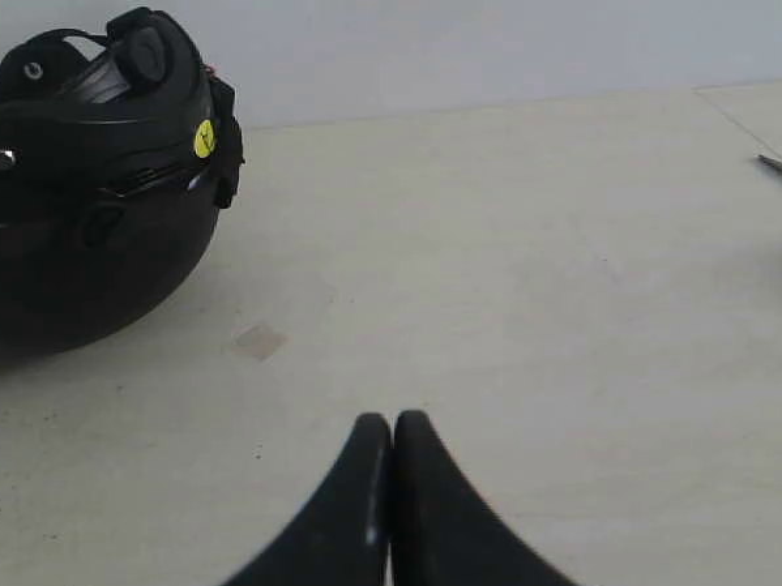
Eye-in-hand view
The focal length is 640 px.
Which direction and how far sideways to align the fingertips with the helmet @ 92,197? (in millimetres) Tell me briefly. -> Taken left-right from the claw, the helmet @ 92,197 is located 137 mm to the left.
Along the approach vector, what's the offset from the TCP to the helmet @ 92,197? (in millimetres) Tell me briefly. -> Along the gripper's pointing direction, the helmet @ 92,197 lies ahead of the fingertips by 193 mm.
